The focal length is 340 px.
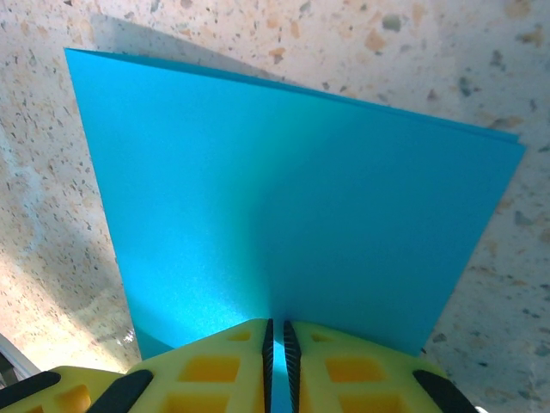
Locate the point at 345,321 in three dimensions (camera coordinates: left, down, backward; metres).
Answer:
(-0.016, 0.026, -0.078)

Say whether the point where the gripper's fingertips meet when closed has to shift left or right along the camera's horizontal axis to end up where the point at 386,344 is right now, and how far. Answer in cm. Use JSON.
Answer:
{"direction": "right", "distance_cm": 2.3}

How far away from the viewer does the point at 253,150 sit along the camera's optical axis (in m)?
0.07

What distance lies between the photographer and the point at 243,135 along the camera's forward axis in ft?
0.23

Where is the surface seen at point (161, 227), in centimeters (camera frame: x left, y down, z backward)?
(3.4, 0.5, -9.8)

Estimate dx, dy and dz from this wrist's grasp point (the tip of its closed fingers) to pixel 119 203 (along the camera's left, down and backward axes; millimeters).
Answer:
(50, -37, -11)

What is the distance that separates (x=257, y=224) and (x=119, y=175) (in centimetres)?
4.8

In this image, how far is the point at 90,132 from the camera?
0.10m

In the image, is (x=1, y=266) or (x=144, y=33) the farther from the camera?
(x=1, y=266)

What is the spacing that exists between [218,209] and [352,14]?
0.165ft

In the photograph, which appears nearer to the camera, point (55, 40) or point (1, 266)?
point (55, 40)

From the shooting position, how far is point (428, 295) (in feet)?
0.21

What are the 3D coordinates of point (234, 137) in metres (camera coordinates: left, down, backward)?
(0.009, -0.015, -0.072)

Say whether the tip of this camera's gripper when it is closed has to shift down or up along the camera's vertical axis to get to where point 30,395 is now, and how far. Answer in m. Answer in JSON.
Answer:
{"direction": "down", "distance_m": 0.030}

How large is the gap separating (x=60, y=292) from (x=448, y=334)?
0.597 ft

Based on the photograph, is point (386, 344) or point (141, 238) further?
point (141, 238)

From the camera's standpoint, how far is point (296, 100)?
0.06 m

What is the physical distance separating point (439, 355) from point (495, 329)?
0.045 ft

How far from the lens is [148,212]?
99 mm

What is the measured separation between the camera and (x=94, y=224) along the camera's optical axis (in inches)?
4.95

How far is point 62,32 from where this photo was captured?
9.2 centimetres

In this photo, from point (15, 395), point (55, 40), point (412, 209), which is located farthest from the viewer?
point (15, 395)

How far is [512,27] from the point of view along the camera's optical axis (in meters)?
0.04

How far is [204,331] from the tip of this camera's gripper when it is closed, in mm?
31

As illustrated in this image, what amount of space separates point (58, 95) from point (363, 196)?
3.94 inches

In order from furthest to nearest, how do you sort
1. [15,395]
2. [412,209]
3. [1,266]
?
[1,266], [15,395], [412,209]
